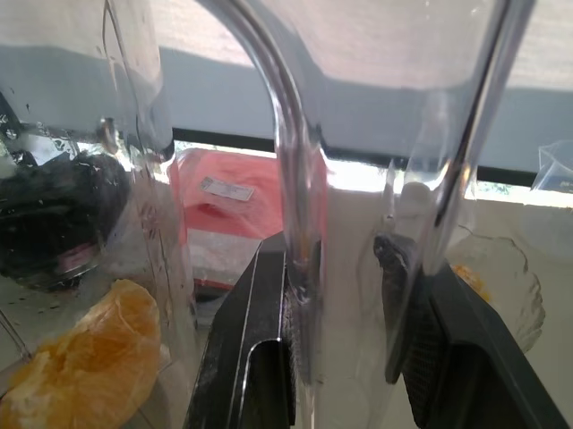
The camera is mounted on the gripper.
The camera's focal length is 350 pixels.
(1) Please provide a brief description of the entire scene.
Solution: The view looks past two dark gripper fingers and through clear, transparent material that occupies much of the foreground. A piece of orange-coloured fruit lies at the lower left, with a shiny black object above it and a translucent red item near the centre. A further clear object with something orange by it is partly visible on the right.
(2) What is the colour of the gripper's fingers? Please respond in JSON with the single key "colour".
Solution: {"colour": "black"}
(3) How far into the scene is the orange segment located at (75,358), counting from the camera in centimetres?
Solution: 11.2
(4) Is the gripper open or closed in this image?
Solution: The gripper is open, with a visible gap between its two dark fingers.
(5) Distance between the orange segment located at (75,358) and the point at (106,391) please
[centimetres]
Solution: 1.4
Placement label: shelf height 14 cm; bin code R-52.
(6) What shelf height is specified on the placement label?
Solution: The specified shelf height is 14 cm.
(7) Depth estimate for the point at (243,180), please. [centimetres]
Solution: 41.3
